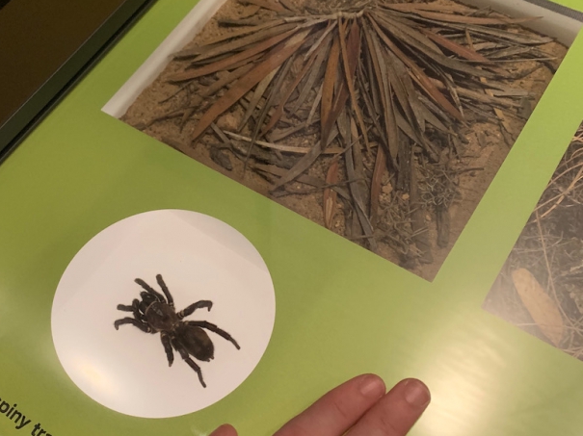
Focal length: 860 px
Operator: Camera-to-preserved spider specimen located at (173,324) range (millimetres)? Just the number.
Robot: 376
